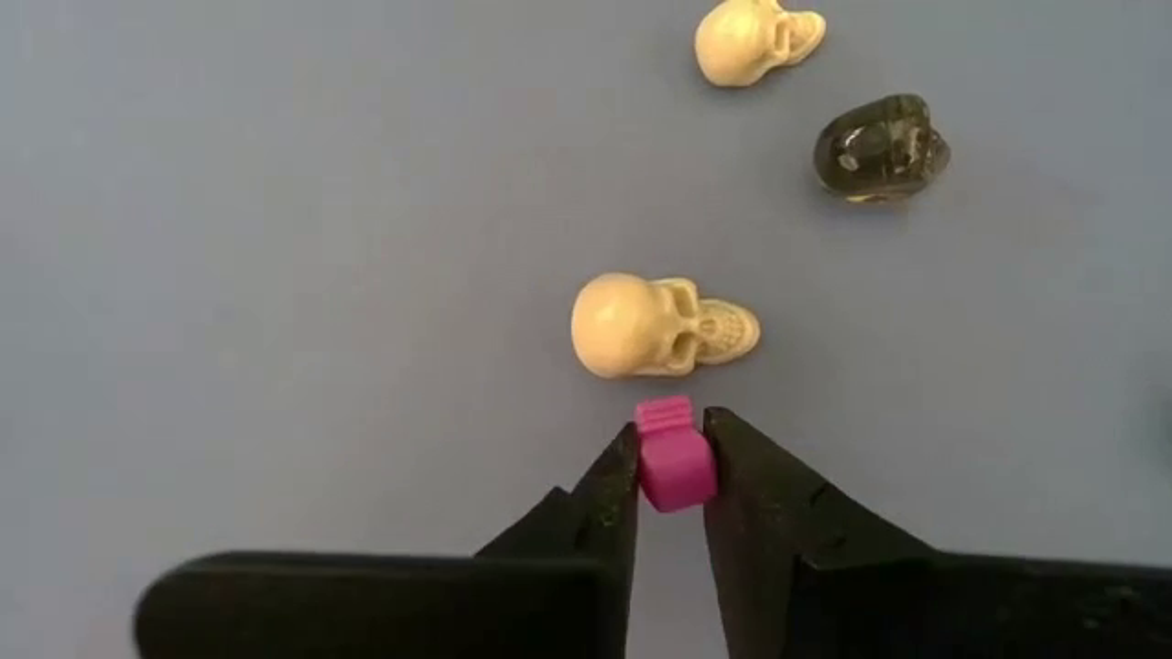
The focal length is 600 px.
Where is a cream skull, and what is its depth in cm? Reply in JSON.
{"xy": [649, 330], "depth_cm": 10.2}
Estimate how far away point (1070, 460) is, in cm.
10.7
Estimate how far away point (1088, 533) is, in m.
0.106
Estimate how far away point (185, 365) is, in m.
0.136
